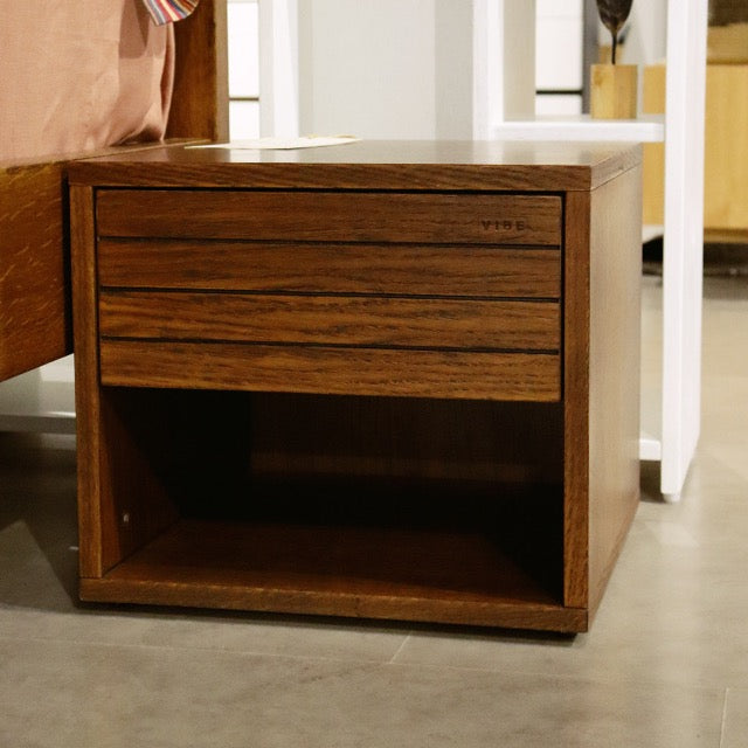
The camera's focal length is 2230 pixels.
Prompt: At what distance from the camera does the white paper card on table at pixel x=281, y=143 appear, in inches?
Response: 95.1 in

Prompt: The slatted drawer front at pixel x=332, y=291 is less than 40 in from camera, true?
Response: No

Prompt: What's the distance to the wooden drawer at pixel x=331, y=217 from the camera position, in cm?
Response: 212.8 cm

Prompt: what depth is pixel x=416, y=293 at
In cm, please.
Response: 212.0 cm

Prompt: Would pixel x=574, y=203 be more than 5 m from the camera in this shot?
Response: No

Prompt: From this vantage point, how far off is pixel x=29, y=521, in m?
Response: 2.628 m

